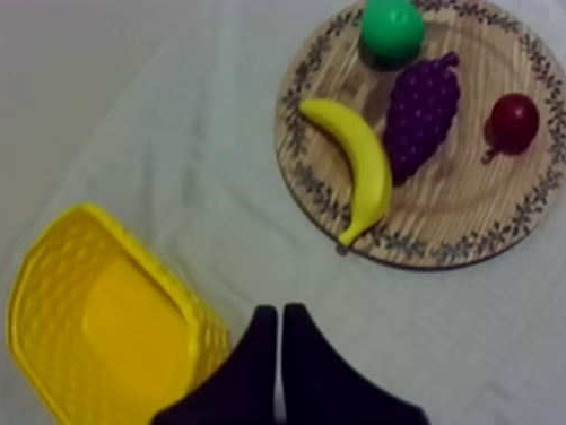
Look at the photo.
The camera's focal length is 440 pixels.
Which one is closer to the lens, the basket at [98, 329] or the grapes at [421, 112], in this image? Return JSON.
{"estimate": "grapes"}

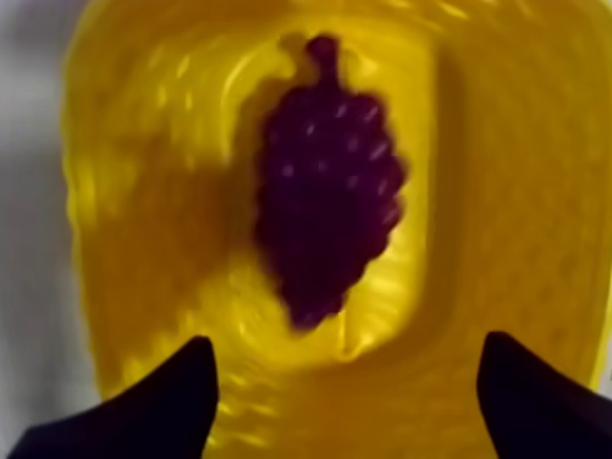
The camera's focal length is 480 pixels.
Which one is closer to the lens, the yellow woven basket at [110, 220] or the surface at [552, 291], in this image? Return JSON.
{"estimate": "yellow woven basket at [110, 220]"}

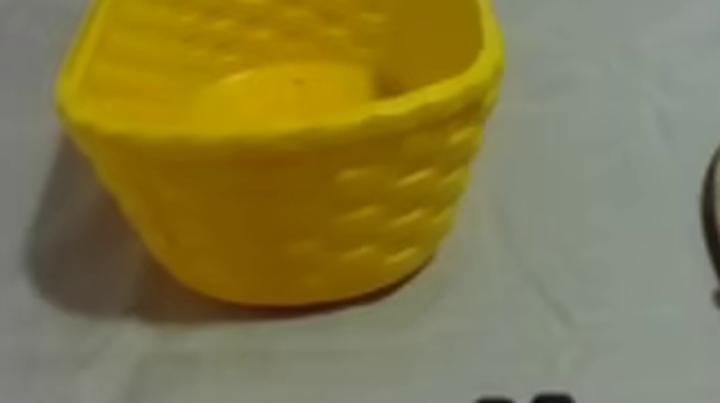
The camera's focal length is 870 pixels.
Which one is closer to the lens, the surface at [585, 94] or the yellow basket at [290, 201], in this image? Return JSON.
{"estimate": "yellow basket at [290, 201]"}

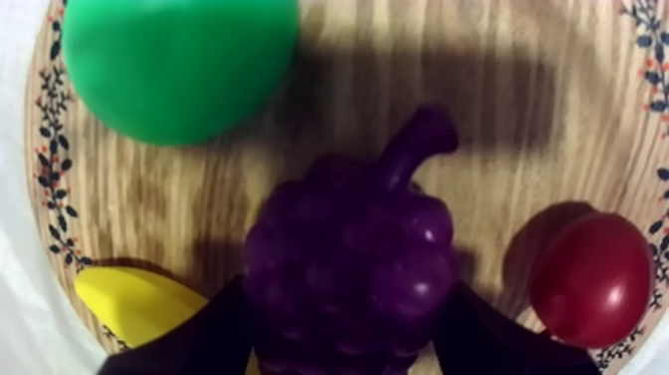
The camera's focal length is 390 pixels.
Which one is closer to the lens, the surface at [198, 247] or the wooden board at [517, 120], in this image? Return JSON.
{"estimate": "wooden board at [517, 120]"}

